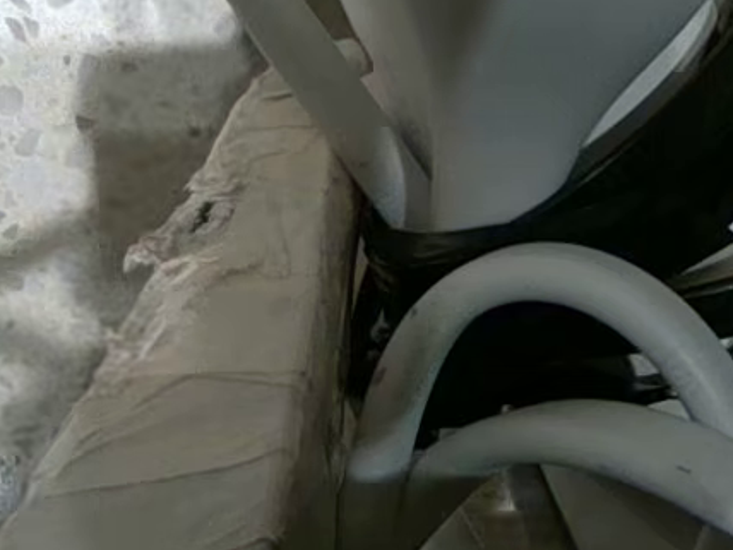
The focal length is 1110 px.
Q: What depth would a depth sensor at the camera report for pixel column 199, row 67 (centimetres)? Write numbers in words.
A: Seventeen centimetres
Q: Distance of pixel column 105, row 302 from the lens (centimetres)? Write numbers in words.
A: Eighteen centimetres
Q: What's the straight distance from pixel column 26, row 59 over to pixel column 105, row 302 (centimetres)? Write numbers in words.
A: Four centimetres
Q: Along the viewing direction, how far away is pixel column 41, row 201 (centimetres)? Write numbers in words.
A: Seventeen centimetres
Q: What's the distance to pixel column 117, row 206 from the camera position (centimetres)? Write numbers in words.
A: Seventeen centimetres
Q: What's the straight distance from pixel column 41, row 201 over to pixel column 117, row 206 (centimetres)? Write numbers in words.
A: One centimetre
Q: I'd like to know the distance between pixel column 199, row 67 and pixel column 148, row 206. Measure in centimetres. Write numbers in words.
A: Two centimetres
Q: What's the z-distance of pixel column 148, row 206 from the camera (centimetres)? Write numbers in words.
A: Seventeen centimetres
